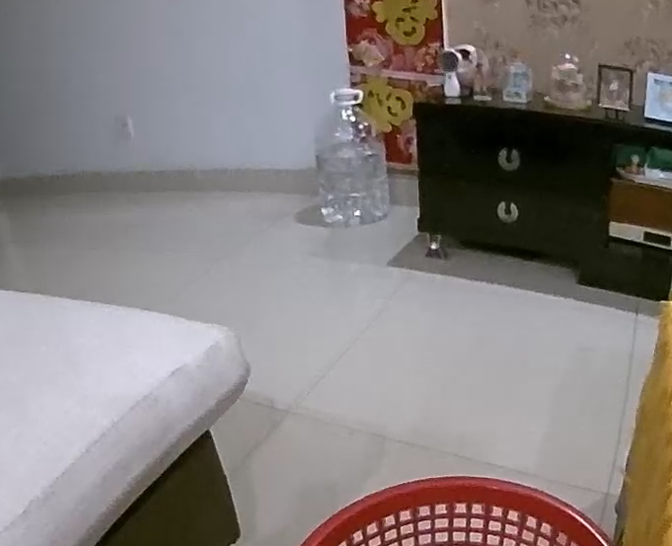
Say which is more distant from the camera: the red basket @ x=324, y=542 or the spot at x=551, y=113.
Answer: It would be the spot at x=551, y=113.
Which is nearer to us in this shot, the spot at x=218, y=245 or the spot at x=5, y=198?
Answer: the spot at x=218, y=245
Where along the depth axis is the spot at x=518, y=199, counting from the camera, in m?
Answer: The depth is 1.52 meters.
